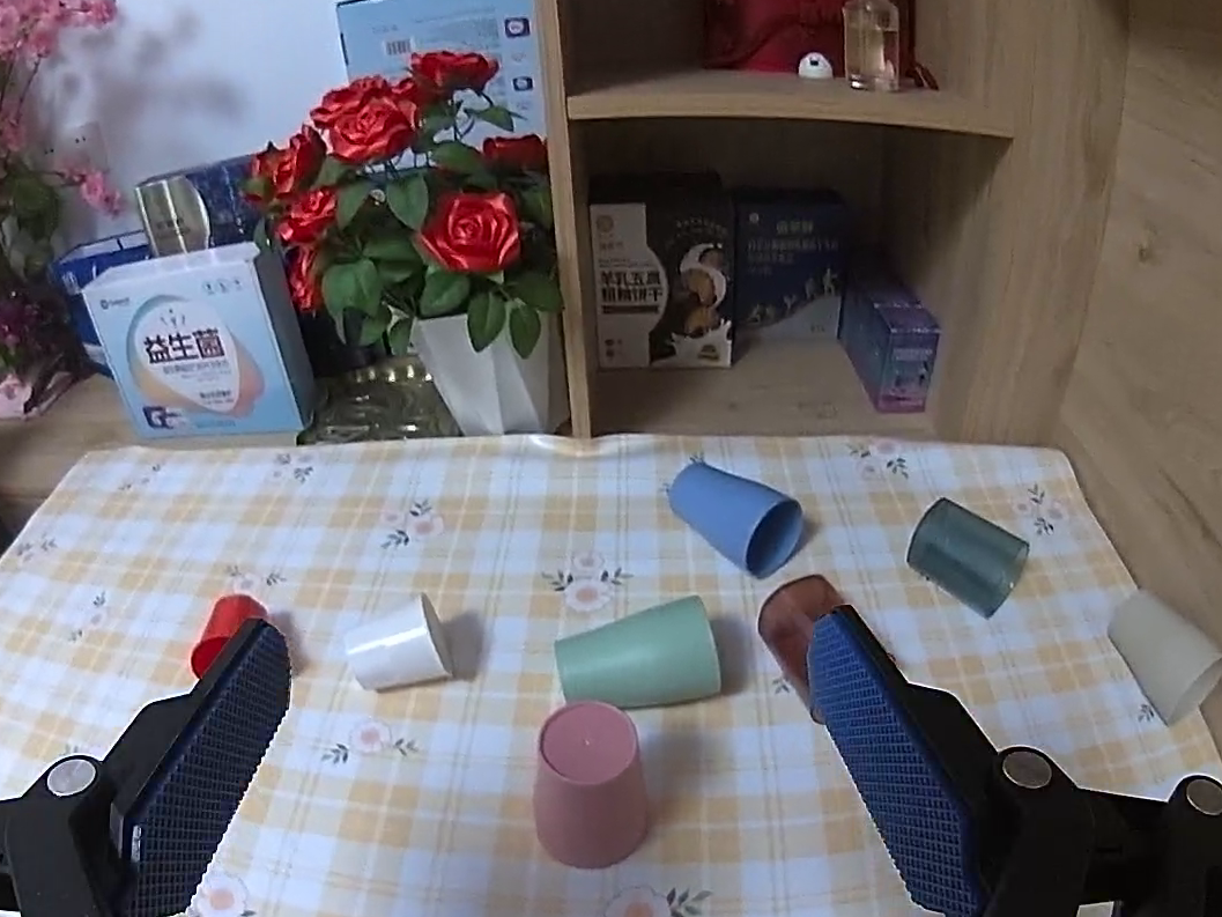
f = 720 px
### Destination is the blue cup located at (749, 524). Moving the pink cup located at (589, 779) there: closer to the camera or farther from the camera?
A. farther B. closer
A.

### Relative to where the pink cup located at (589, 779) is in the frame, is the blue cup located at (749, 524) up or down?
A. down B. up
B.

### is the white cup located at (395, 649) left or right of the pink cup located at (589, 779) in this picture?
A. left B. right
A.

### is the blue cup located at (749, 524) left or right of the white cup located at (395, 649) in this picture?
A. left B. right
B.

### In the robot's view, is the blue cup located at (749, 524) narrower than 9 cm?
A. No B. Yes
B.

